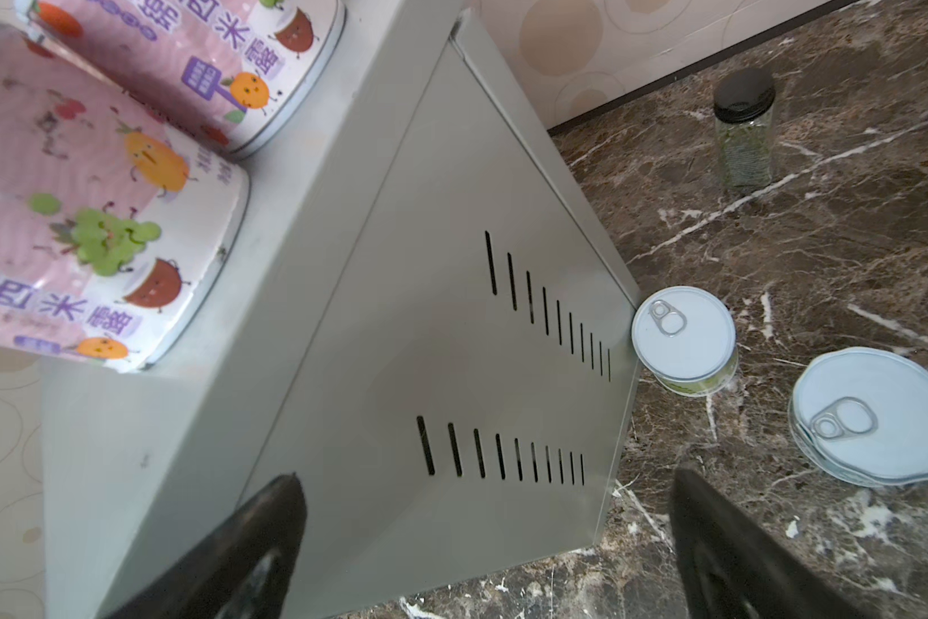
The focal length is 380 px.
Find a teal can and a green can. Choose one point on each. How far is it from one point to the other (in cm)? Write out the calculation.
Teal can: at (877, 415), depth ≈ 23.0 cm
Green can: at (683, 339), depth ≈ 30.7 cm
Gap in the image plane ≈ 8.4 cm
Depth gap = 30.7 − 23.0 = 7.7 cm
Distance = √(gap in the image plane² + depth gap²) = √(8.4² + 7.7²) = 11.4 cm
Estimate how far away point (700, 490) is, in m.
0.081
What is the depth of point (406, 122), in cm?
12.7
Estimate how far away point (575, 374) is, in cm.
25.6
